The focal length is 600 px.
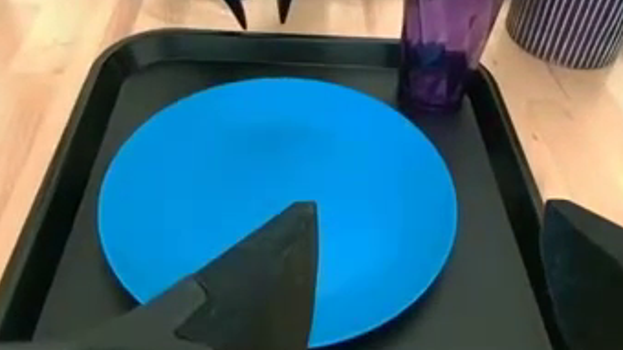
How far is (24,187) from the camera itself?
440 mm

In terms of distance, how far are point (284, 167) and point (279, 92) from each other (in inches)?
3.02

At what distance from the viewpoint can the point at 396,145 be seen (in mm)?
459

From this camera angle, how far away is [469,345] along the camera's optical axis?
1.202 feet

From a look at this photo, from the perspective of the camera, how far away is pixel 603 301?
81 mm

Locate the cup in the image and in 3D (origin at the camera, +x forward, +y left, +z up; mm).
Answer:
[457, 6], at (422, -106, 123)

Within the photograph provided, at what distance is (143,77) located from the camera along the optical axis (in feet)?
1.733

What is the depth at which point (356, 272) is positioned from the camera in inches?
15.52

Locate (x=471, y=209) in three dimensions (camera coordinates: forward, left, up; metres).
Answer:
(0.441, -0.120, -0.026)

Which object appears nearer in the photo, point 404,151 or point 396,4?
point 404,151

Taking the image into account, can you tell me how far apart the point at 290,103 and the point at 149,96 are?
120 millimetres

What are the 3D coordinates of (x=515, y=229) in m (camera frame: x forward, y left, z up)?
(0.432, -0.150, -0.041)

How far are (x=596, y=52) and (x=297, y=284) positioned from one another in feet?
1.858

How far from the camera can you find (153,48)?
0.547 m

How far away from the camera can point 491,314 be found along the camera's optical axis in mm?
382

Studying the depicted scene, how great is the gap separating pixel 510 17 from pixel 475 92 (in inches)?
5.43

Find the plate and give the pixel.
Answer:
(277,207)

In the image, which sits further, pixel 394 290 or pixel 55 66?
pixel 55 66

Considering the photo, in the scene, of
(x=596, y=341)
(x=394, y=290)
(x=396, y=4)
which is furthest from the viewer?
(x=396, y=4)
